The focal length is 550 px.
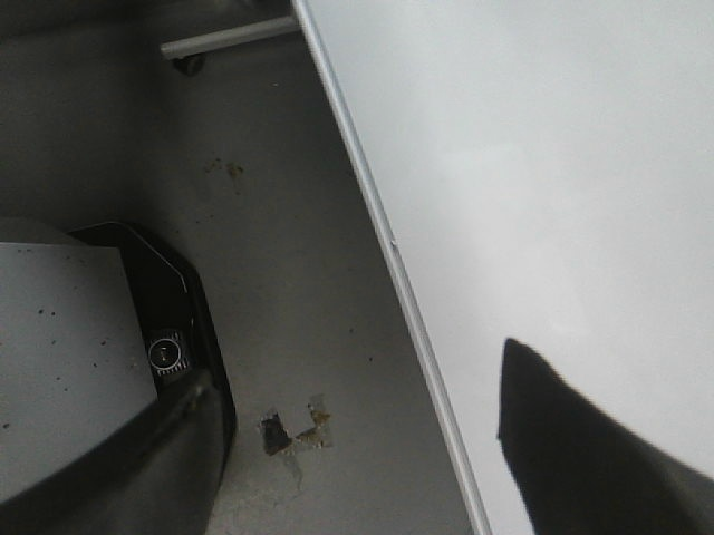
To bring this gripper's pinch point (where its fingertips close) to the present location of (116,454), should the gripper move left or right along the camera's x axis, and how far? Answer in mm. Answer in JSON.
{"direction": "left", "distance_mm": 37}

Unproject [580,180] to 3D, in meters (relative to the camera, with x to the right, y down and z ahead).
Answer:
(0.133, -0.044, 0.323)

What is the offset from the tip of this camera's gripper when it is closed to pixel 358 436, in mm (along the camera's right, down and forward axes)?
(6, 304, 903)

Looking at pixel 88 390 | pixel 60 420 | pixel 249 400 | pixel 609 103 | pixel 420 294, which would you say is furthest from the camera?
pixel 249 400

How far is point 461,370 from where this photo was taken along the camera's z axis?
0.41 m

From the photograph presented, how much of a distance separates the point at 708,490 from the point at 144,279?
3.042 ft

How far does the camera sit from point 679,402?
301 mm

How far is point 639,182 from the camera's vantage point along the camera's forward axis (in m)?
0.30

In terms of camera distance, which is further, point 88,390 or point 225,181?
point 225,181

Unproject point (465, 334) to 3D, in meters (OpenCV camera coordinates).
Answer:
(0.082, 0.059, 0.404)

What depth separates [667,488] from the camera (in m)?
0.07

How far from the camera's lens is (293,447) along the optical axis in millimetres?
1005

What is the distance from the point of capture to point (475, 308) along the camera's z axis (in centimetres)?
39.4

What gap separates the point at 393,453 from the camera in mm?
1019

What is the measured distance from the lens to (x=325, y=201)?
3.624ft

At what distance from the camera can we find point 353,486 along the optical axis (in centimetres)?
100.2

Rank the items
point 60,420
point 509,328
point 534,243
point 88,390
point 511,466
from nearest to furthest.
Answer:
point 511,466
point 534,243
point 509,328
point 60,420
point 88,390

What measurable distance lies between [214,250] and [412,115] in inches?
28.63

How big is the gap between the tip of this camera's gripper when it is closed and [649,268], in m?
0.25

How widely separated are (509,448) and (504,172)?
0.27 meters

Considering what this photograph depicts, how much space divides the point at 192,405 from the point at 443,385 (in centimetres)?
35.4

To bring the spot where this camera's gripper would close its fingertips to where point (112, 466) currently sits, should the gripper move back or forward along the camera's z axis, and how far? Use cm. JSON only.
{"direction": "back", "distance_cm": 4.1}

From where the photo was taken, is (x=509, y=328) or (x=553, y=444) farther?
(x=509, y=328)

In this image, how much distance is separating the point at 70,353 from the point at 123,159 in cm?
51.6

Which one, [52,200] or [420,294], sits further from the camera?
[52,200]

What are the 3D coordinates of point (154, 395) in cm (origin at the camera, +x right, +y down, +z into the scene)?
(-29.6, 20.9, 82.3)

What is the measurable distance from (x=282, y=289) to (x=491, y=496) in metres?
0.71
